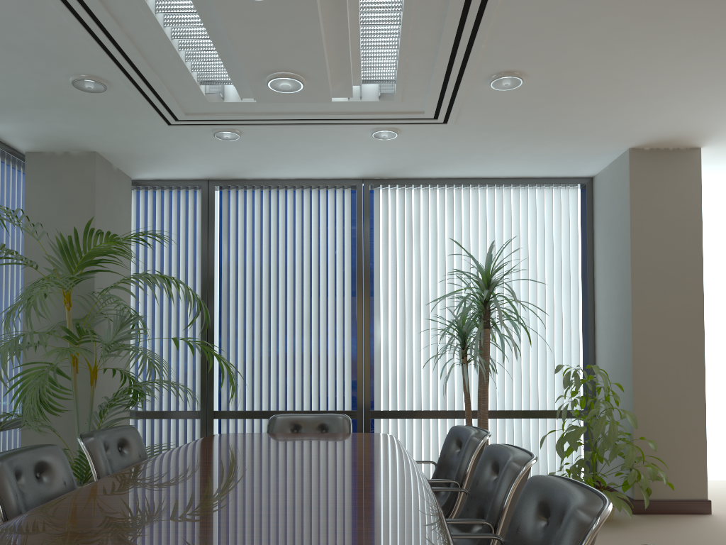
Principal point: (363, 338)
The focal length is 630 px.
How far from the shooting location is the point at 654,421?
17.0 feet

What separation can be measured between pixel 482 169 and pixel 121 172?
3.37 metres

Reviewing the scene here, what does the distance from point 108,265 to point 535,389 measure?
4.15m

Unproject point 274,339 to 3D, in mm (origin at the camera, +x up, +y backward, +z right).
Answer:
(-5, -6169, -871)

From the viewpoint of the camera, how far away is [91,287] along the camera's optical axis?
5.25 meters

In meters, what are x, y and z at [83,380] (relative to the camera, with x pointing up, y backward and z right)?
(-0.34, -5.23, -2.34)

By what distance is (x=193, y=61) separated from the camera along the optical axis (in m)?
3.71

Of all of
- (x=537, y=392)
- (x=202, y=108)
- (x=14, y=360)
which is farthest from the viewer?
(x=537, y=392)

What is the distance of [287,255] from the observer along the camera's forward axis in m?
6.23

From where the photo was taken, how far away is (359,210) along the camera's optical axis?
6.10 meters

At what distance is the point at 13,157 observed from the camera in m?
5.24

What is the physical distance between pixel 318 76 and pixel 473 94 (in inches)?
47.3

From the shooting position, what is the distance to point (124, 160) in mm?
5537

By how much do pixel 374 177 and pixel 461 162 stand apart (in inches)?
35.2

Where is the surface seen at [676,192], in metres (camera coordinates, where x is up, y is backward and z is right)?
(1.22, -5.22, 2.62)

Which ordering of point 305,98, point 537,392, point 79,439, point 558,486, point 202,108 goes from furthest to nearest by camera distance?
point 537,392, point 202,108, point 305,98, point 79,439, point 558,486

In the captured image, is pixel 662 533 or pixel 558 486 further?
pixel 662 533

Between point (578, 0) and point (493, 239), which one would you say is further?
point (493, 239)

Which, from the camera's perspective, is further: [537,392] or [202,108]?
[537,392]

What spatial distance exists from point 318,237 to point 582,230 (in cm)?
262

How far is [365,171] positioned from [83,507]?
4.34 meters

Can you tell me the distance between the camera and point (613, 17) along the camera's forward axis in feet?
10.6

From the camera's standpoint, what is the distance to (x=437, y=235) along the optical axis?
617 cm
